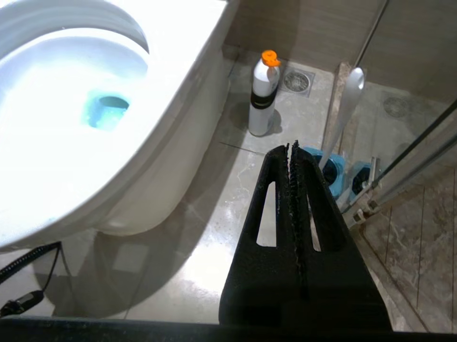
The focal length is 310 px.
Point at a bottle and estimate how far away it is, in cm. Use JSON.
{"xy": [265, 82], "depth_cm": 67.6}
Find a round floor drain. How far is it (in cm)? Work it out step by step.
Location: (394, 105)
Opposite edges: (383, 103), (408, 111)
Size in the image = sqrt((408 - 383)^2 + (111 - 103)^2) = 26 px
Actual size: about 7.7 cm
Distance from the camera = focal length * actual size / size in the image = 310 * 7.7 / 26 = 91.8 cm
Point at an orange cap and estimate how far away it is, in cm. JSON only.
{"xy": [272, 62], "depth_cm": 63.8}
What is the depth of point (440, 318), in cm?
68.1
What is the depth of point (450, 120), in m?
0.286
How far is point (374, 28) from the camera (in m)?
0.782
